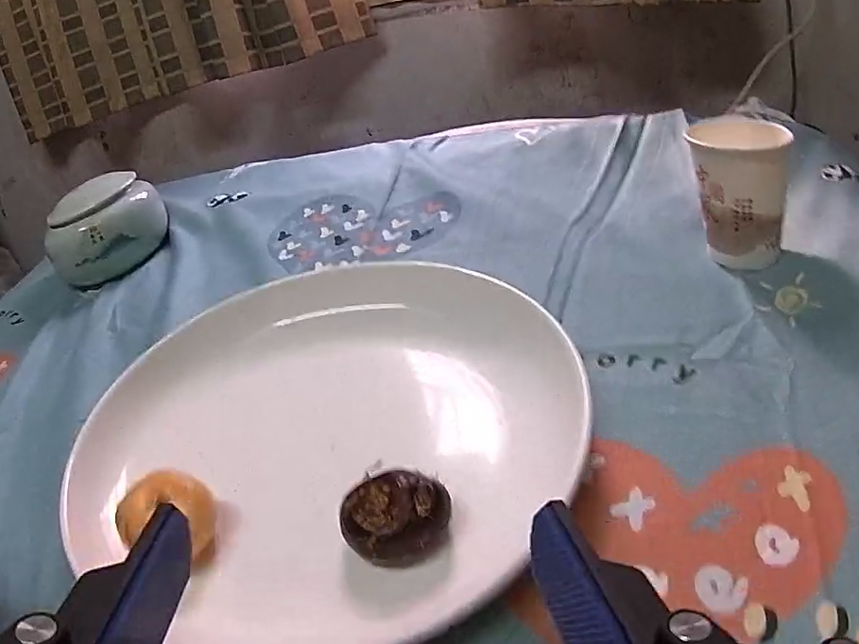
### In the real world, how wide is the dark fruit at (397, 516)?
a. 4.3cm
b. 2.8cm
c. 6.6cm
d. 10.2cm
a. 4.3cm

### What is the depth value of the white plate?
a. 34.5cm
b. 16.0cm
a. 34.5cm

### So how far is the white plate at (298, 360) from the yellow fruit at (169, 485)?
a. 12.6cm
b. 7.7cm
a. 12.6cm

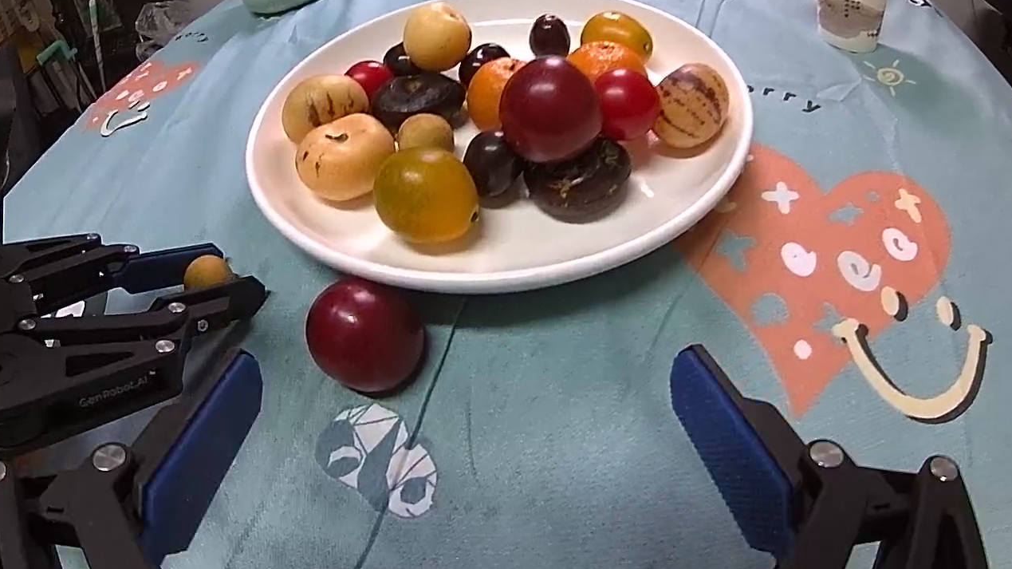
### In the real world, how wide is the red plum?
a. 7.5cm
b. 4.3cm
b. 4.3cm

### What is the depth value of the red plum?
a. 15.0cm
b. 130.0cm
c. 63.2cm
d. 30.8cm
a. 15.0cm

